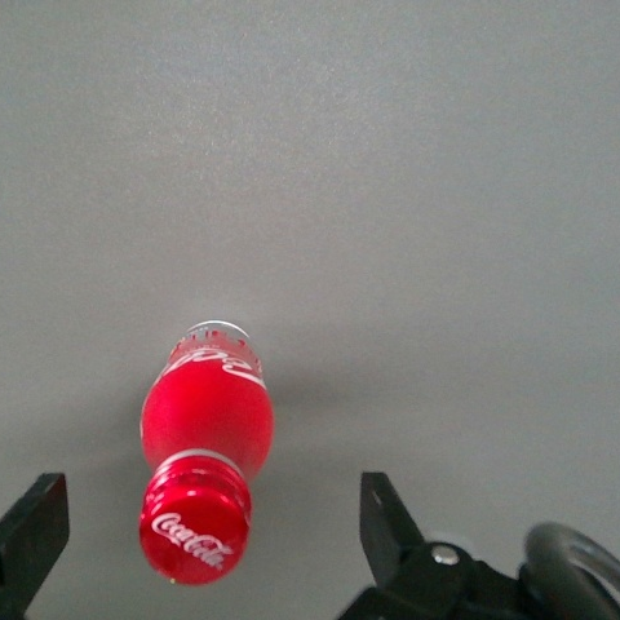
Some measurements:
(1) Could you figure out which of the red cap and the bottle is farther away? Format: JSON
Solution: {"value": "bottle"}
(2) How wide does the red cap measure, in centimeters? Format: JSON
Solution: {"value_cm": 2.5}
